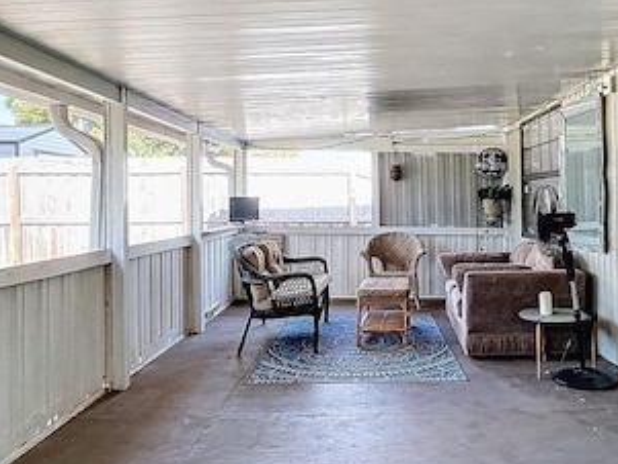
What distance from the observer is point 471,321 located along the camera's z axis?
4883 mm

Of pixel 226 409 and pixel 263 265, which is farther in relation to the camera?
pixel 263 265

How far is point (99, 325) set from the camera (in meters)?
4.40

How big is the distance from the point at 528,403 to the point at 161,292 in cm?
318

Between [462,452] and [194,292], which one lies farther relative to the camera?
[194,292]

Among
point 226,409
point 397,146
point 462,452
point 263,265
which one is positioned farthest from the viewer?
point 397,146

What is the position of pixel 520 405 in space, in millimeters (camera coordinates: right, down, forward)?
(1297, 1047, 3710)

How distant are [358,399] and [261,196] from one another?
4.91 metres

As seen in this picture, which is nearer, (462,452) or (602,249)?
(462,452)

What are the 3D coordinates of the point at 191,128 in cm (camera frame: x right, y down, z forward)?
(-109, -102, 615)

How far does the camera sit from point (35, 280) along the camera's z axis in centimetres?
355

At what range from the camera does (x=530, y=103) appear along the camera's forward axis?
563cm

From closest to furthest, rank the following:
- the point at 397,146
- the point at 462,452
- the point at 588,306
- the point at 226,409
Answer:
the point at 462,452
the point at 226,409
the point at 588,306
the point at 397,146

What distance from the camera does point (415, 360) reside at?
4.89 metres

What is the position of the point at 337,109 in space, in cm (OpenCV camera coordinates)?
(29, -114, 570)

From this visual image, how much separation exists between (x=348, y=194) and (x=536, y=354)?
4.17 metres

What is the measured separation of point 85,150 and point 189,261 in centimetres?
219

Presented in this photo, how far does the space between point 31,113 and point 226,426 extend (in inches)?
80.5

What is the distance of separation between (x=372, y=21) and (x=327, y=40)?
1.29 feet

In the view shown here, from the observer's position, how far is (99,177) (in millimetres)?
4366

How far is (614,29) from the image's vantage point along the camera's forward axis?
306cm

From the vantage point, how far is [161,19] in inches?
114

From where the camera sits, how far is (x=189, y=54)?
3.53 meters
